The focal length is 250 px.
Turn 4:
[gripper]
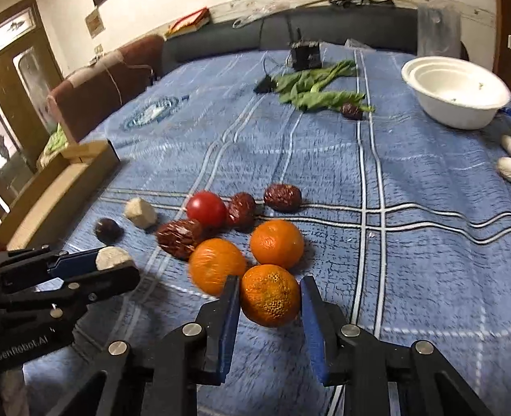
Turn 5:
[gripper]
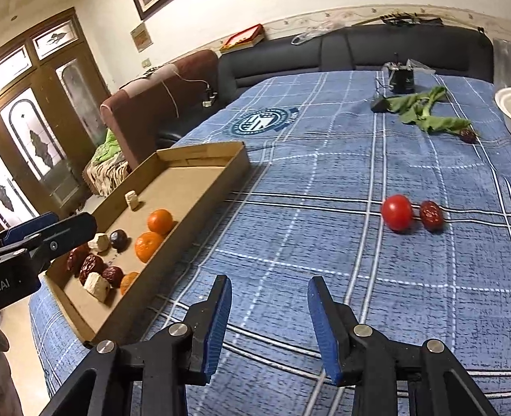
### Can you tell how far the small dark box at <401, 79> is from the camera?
0.390 m

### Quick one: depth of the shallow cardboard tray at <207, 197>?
0.272 m

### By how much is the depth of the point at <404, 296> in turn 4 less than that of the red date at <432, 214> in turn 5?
0.053 m

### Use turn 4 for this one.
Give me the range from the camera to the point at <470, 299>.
0.102 m

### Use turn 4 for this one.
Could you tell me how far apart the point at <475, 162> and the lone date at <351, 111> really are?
0.151 m

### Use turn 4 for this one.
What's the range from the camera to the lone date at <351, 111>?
0.257 m

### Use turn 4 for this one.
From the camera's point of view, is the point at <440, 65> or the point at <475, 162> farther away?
the point at <440, 65>

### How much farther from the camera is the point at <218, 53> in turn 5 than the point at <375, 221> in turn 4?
1.575 m

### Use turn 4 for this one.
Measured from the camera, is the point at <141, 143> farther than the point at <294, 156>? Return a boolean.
true

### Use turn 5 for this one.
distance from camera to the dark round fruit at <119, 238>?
0.288 m

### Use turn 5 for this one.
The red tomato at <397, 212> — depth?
0.186 m

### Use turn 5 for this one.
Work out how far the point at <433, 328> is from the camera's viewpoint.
0.121 m

